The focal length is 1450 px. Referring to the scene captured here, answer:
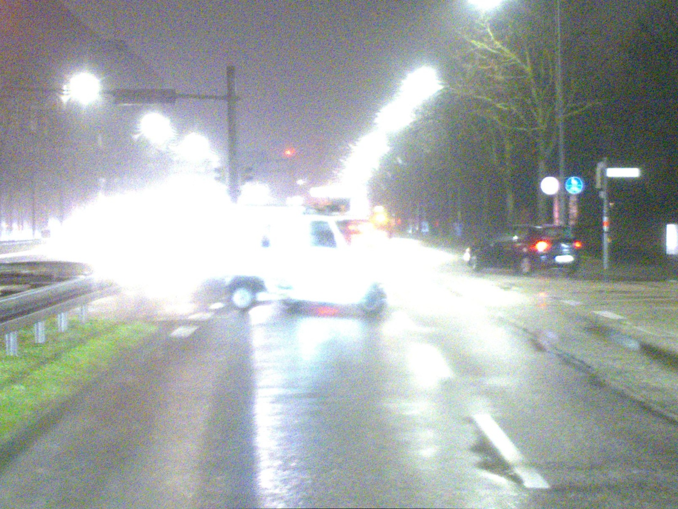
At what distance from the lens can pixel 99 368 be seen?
13.4m

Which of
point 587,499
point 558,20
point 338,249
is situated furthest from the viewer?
point 558,20

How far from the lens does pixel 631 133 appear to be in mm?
45753

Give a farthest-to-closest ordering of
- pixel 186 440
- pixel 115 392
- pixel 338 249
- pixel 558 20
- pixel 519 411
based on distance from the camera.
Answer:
pixel 558 20
pixel 338 249
pixel 115 392
pixel 519 411
pixel 186 440

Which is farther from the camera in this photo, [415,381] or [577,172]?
[577,172]

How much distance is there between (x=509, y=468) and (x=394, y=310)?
14.3 meters

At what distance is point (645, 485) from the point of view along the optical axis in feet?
28.6

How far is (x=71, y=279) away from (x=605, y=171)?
3864cm

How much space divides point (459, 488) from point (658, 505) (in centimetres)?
117

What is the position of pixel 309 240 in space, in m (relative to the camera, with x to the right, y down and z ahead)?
(-0.47, -0.23, 23.48)

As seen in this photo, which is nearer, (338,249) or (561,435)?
(561,435)

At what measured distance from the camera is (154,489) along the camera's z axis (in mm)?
8494

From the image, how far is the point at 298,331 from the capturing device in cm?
2349

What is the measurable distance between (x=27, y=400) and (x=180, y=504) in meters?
3.37

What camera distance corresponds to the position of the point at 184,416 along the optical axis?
1160 centimetres

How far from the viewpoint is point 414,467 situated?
9.28 m

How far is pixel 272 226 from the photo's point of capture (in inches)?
925

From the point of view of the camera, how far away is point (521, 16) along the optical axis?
56.4 m

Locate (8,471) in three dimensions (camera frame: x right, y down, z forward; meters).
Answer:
(-2.02, 1.31, 8.89)

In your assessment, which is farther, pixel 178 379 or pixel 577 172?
pixel 577 172

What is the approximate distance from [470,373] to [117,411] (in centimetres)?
433

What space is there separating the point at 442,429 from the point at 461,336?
8.27 meters

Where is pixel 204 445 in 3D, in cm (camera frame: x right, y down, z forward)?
(-95, 134, 1027)
